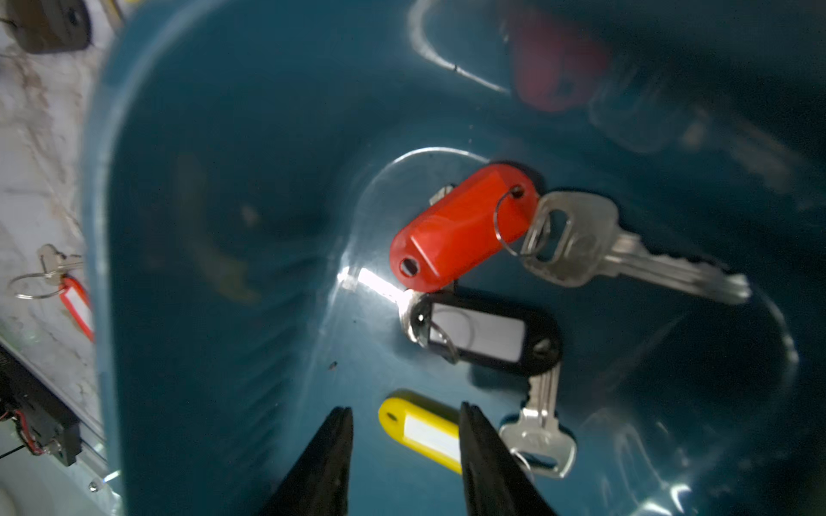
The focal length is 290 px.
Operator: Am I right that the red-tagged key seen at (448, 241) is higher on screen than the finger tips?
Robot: yes
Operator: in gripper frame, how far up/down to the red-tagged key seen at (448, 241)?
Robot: 0.054 metres up
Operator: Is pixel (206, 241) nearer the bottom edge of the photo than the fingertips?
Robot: no
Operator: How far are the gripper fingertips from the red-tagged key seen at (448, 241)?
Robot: 0.057 metres
